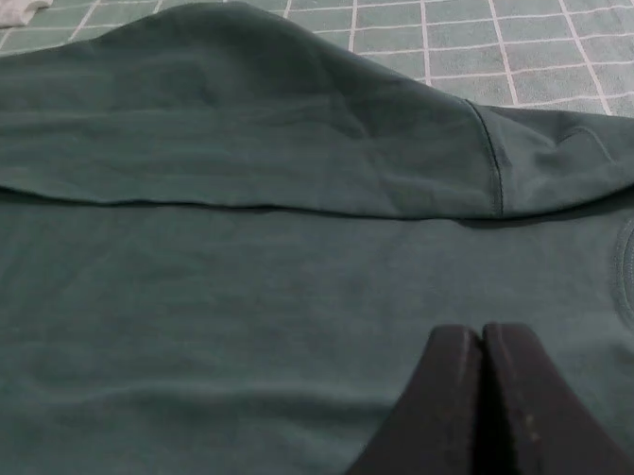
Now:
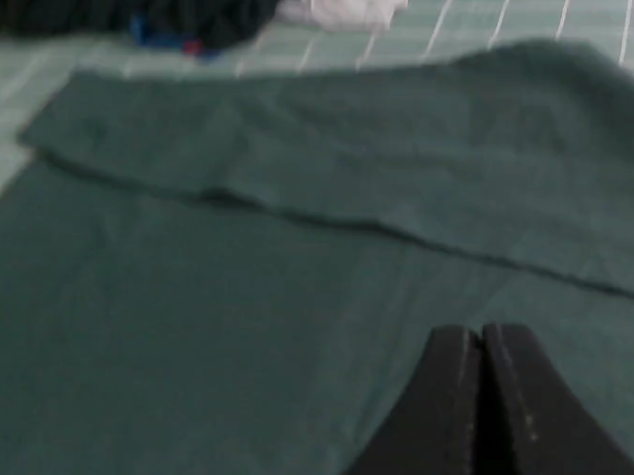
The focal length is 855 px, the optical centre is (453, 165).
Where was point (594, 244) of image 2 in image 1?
[245, 171]
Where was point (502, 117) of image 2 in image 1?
[147, 80]
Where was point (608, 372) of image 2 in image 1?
[255, 277]
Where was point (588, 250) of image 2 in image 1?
[237, 177]
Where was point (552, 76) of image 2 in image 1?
[200, 34]
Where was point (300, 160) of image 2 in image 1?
out of view
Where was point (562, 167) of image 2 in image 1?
[213, 114]
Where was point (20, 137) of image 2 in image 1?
out of view
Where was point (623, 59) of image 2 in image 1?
hidden
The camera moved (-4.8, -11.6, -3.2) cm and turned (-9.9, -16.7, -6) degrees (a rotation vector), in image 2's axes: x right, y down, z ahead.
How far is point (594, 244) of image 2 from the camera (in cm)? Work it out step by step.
Match in image 1: (245, 171)
Lens distortion: small
Without the rotation = (245, 171) rotated by (9.9, 16.7, 6) degrees = (505, 14)
Parallax in y = 14 − 244 = -230 px
Pixels from centre = 14 − 165 = -151 px
Depth = (focal length × move down − pixels from centre × move ahead) ÷ parallax = (855 × (-11.6) − (-151) × (-3.2)) ÷ (-230) = (-9918 − 483.2) ÷ (-230) = -10401.2 ÷ (-230) = 45.2 cm
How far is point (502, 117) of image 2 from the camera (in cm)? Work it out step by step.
Match in image 1: (147, 80)
Lens distortion: small
Without the rotation = (147, 80) rotated by (9.9, 16.7, 6) degrees = (421, -83)
Parallax in y = -83 − 117 = -200 px
Pixels from centre = -83 − 165 = -248 px
Depth = (focal length × move down − pixels from centre × move ahead) ÷ parallax = (855 × (-11.6) − (-248) × (-3.2)) ÷ (-200) = (-9918 − 793.6) ÷ (-200) = -10711.6 ÷ (-200) = 53.6 cm
